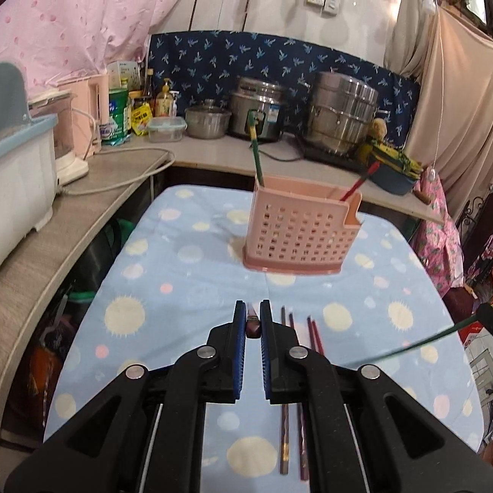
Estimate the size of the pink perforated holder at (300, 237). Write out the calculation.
Physical size ≈ 16.1 cm
Edges: (296, 274), (311, 181)
Size in the image = √((311 - 296)² + (274 - 181)²) = 94 px
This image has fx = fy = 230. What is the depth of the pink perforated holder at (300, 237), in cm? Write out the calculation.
Depth = focal length · physical size / size in the image = 230 · 16.1 / 94 = 39.4 cm
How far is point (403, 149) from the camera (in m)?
0.97
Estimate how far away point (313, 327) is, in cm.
31.6
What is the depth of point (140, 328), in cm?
27.0
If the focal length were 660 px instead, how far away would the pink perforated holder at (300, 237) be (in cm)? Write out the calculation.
Depth = focal length · physical size / size in the image = 660 · 16.1 / 94 = 113.0 cm
